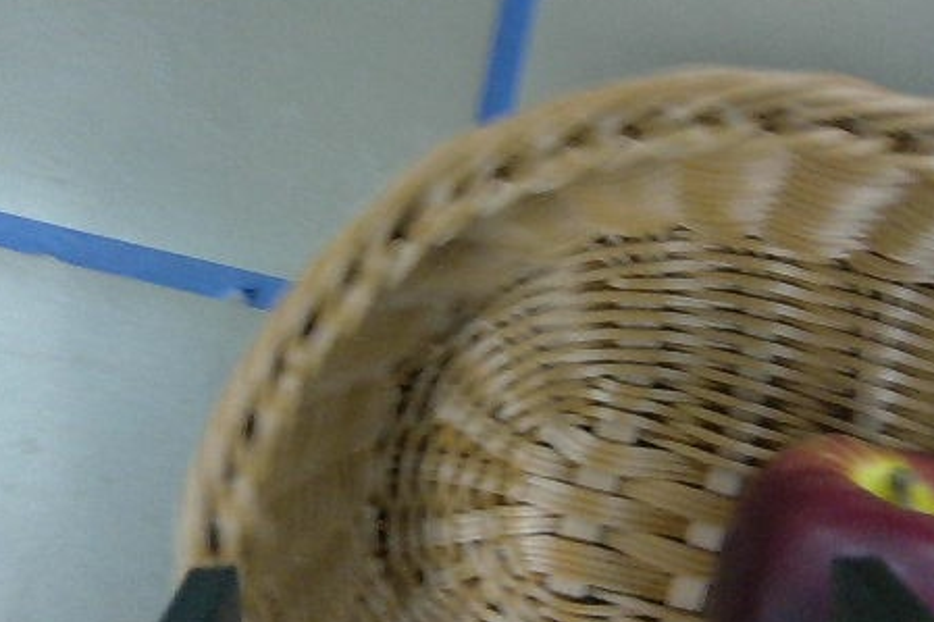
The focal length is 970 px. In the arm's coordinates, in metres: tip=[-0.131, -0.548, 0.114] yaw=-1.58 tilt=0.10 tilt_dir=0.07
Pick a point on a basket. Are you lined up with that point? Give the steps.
Basket: at (479, 452)
Spot straight below the gripper: (507, 448)
Gap right in the picture ~ -0.008 m
Gap up in the picture ~ -0.002 m
Picture right, in the arm's axes = (cos(yaw), sin(yaw)) = (cos(-1.58), sin(-1.58)) = (-0.009, -1.000)
Picture up, in the arm's axes = (-sin(yaw), cos(yaw)) = (1.000, -0.009)
Move = gap right * picture right + gap up * picture up = -0.008 * (-0.009, -1.000) + (-0.002) * (1.000, -0.009) = (-0.002, 0.008) m
Target = tip + move = (-0.131, -0.548) + (-0.002, 0.008) = (-0.133, -0.540) m
Distance to move = sqrt((-0.002)**2 + 0.008**2) = 0.008 m
Lined up (within 0.02 m)? 0.008 < 0.02, so yes
